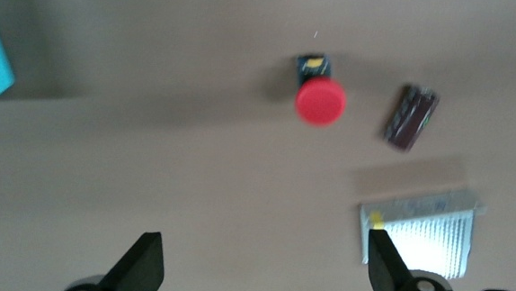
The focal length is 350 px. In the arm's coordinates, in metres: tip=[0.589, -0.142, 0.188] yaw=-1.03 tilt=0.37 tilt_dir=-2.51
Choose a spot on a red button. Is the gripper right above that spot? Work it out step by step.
Red button: pixel (321, 98)
Where the gripper would land: (270, 82)
Error right in the image ≈ 0.039 m
Error up in the image ≈ 0.016 m (measured parallel to the ground, though from here the point appears below the landing spot)
Image right, in the arm's axes = (cos(yaw), sin(yaw)) = (cos(-1.03), sin(-1.03)) = (0.515, -0.857)
Image up, in the arm's axes = (-sin(yaw), cos(yaw)) = (0.857, 0.515)
Move = error right · image right + error up · image up = 0.039 · (0.515, -0.857) + 0.016 · (0.857, 0.515) = (0.034, -0.025) m
New position = tip + move = (0.589, -0.142) + (0.034, -0.025) = (0.623, -0.167) m
Length of the move = √(0.034² + (-0.025)²) = 0.042 m
Lined up (within 0.02 m)? 0.042 ≥ 0.02, so no
